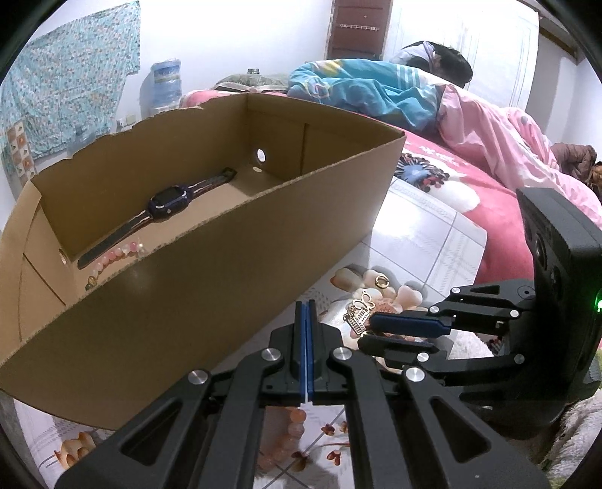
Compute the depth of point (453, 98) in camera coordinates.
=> Roughly 421 mm.
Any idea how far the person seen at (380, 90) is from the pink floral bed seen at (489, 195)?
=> roughly 438 mm
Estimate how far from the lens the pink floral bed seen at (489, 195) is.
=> It's about 309 mm away.
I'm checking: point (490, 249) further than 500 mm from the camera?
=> No
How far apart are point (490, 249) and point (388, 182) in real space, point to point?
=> The distance is about 221 mm.
